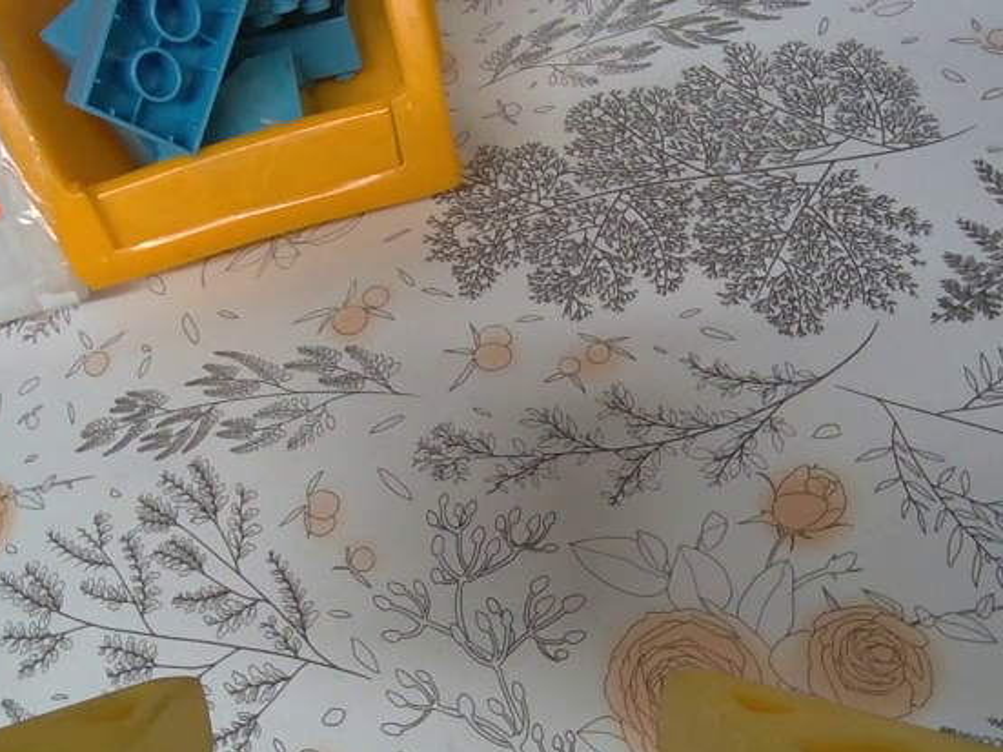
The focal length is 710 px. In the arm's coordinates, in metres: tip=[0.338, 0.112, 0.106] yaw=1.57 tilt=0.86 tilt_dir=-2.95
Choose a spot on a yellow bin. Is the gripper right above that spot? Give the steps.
Yellow bin: pixel (259, 164)
Spot straight below the gripper: (511, 718)
Error right in the image ≈ -0.056 m
Error up in the image ≈ 0.146 m
Image right, in the arm's axes = (cos(yaw), sin(yaw)) = (cos(1.57), sin(1.57)) = (0.001, 1.000)
Image up, in the arm's axes = (-sin(yaw), cos(yaw)) = (-1.000, 0.001)
Move = error right · image right + error up · image up = -0.056 · (0.001, 1.000) + 0.146 · (-1.000, 0.001) = (-0.146, -0.056) m
Goal = tip + move = (0.338, 0.112) + (-0.146, -0.056) = (0.192, 0.056) m
Distance to move = √((-0.146)² + (-0.056)²) = 0.156 m
Lined up (within 0.02 m)? 0.156 ≥ 0.02, so no
